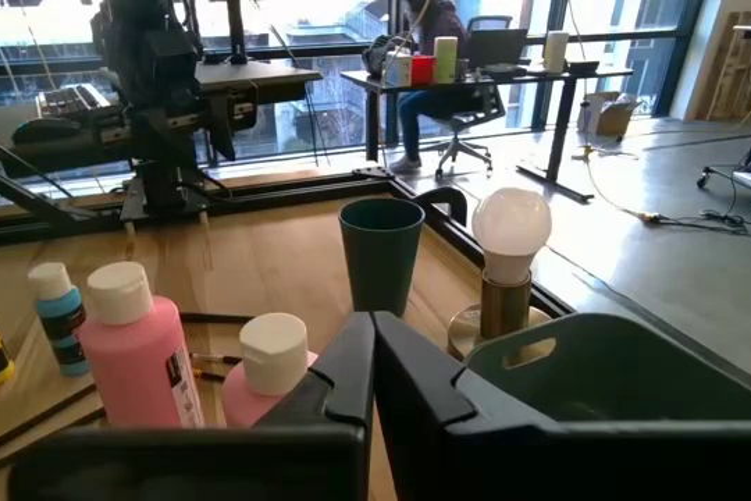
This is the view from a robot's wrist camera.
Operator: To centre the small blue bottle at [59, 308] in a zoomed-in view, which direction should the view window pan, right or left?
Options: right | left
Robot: left
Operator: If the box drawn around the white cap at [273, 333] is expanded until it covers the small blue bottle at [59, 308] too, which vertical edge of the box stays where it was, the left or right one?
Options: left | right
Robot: right
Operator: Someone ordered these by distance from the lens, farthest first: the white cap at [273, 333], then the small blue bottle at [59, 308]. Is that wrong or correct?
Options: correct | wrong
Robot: wrong
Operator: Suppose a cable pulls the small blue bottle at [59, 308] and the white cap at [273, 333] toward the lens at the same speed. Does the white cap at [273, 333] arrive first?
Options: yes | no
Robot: yes
